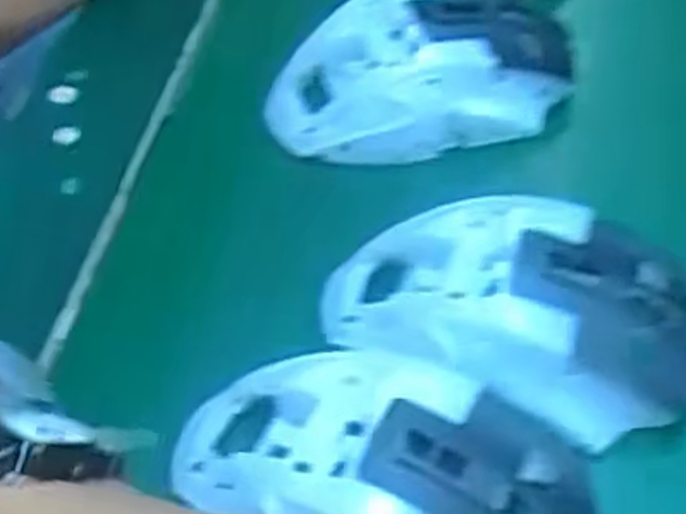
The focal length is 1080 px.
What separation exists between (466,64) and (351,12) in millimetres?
49

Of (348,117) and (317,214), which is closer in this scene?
(348,117)

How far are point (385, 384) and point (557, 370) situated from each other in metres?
0.05

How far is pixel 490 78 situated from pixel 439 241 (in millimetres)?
79

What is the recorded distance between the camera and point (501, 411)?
0.29 meters

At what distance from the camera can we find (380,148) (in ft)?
1.26

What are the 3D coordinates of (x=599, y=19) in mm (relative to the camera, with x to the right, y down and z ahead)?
(222, -205, 919)

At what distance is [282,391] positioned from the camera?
1.000 ft

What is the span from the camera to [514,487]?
0.927ft

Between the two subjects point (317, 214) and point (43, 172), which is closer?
point (317, 214)

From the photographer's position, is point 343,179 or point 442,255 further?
point 343,179

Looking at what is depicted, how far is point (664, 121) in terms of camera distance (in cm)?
98.6

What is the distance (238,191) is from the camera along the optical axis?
430mm

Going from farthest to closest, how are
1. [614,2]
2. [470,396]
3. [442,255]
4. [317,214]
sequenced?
[614,2]
[317,214]
[442,255]
[470,396]

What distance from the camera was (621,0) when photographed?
0.90 meters

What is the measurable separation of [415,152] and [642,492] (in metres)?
0.15

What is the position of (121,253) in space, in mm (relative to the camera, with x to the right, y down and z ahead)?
(-96, -2, 477)

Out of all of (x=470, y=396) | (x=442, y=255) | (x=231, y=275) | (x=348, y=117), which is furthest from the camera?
(x=231, y=275)

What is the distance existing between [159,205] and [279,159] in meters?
0.07

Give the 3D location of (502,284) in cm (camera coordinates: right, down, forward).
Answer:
(4.6, 0.8, 31.1)

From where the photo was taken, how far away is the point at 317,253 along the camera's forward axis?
0.43 metres

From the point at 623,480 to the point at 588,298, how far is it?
0.05m

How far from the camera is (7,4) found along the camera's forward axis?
421 mm
